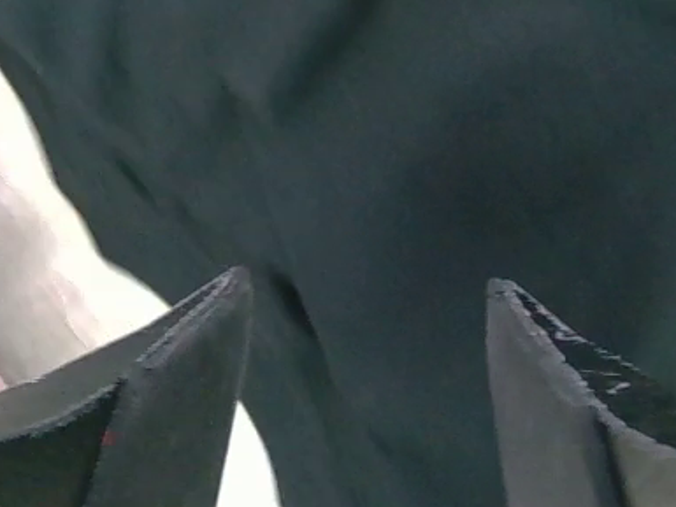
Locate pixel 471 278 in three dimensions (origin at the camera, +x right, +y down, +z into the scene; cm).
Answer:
(4.9, 0.9, 24.9)

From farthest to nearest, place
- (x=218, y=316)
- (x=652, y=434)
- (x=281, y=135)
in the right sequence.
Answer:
(x=281, y=135) → (x=218, y=316) → (x=652, y=434)

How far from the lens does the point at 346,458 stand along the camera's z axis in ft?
0.86

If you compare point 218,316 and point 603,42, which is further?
point 603,42

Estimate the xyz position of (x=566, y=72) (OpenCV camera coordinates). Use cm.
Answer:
(7.9, -6.3, 23.0)

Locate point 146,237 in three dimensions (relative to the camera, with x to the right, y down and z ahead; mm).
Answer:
(-71, -6, 263)

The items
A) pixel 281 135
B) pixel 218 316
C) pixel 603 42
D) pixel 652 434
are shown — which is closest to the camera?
pixel 652 434

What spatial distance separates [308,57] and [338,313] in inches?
3.69

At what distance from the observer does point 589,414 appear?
0.08 meters

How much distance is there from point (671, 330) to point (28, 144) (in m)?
0.25

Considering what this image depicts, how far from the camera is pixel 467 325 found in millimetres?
252

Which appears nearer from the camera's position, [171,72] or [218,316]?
[218,316]

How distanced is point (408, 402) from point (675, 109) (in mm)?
142

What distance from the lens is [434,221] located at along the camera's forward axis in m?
0.25

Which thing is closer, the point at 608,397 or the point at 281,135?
the point at 608,397

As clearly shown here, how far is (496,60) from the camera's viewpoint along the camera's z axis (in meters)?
0.23

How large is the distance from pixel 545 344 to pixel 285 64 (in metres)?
0.17

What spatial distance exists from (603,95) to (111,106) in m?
0.18

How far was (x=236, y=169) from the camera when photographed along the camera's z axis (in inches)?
10.02

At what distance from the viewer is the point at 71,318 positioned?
0.27 m

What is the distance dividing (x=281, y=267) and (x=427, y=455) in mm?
89

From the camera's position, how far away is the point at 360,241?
25.2 centimetres

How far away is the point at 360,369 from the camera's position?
25.9 centimetres
